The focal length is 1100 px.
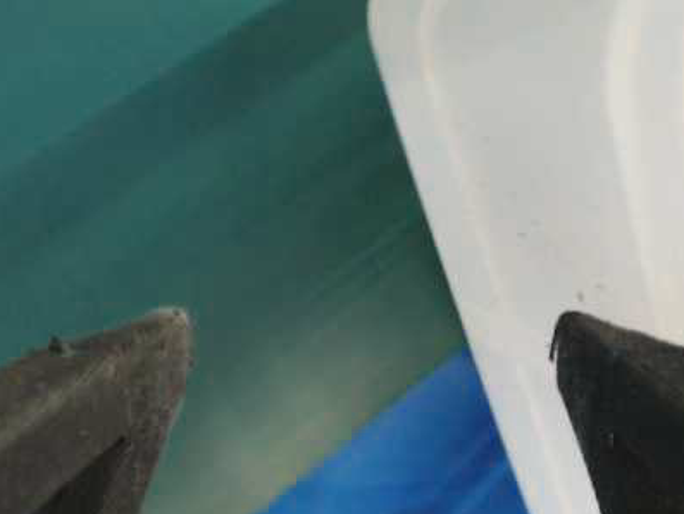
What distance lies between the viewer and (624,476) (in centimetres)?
13.9

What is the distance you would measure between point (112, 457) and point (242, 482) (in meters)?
0.185

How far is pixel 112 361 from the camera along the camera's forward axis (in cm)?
13.4

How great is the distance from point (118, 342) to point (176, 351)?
2.0 centimetres

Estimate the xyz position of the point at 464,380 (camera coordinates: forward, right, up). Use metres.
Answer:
(0.355, 0.040, -0.040)

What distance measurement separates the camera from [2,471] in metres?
0.103

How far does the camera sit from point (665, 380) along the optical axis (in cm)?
12.4

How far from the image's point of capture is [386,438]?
34.1 cm

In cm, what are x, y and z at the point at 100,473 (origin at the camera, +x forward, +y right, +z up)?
(14.0, -3.1, -2.8)

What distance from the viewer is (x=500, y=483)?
33.8 cm

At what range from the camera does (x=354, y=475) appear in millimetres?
334

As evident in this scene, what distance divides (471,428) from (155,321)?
0.209 meters

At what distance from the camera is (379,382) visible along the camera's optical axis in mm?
341

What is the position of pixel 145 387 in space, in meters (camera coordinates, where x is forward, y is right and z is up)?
(0.146, -0.026, -0.017)

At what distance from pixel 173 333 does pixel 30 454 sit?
0.165ft

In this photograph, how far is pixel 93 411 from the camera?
127 millimetres
